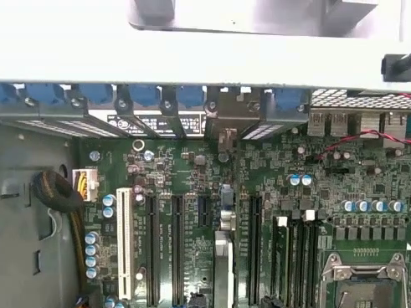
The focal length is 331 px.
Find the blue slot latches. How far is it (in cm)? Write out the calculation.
Pixel: (144, 94)
Opposite edges: (130, 95), (159, 95)
Size in the image = 159 − 130 = 29 px
True size ≈ 1.2 cm
Distance = focal length × true size / size in the image = 331 × 1.2 / 29 = 13.7 cm
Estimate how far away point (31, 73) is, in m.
0.106
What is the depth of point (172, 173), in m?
0.262
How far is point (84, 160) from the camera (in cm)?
25.6
